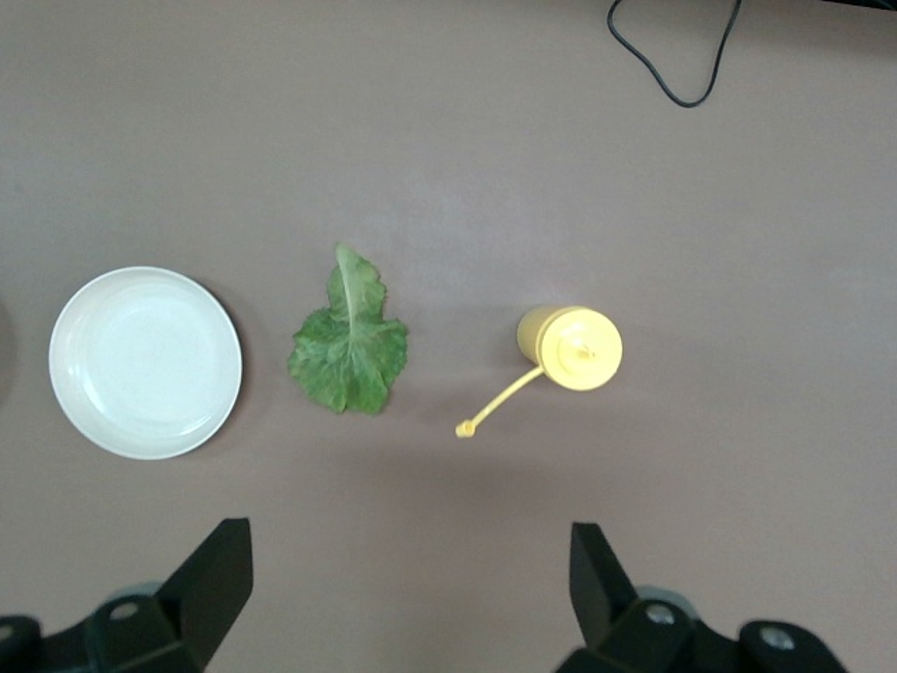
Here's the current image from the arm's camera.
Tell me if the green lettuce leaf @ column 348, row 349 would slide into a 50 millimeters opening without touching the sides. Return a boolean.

false

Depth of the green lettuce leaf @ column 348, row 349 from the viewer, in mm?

Approximately 555 millimeters.

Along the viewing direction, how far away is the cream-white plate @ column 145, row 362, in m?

Looks like 0.569 meters.

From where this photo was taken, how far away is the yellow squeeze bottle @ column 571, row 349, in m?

0.403 meters or so.

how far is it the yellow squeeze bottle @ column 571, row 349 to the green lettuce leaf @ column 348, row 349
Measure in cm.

Looks like 24.7 centimeters.

